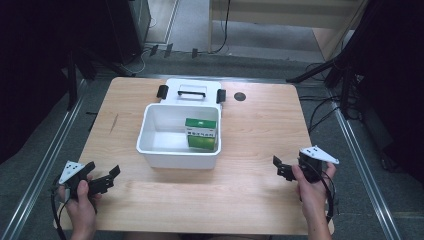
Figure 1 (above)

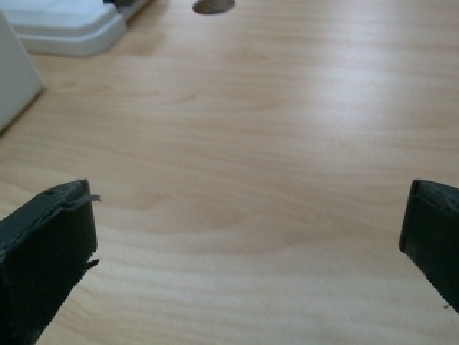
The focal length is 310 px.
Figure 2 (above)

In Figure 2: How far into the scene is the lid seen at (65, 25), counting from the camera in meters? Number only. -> 0.294
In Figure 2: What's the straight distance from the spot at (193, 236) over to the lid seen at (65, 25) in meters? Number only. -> 0.255
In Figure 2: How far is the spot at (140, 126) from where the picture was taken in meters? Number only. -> 0.234
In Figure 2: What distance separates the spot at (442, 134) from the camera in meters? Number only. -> 0.204
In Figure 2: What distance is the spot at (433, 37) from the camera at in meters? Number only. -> 0.275
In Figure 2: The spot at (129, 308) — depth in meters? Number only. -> 0.151
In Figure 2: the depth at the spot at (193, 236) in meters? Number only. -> 0.173
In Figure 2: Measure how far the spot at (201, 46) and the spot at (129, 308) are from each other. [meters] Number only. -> 0.240
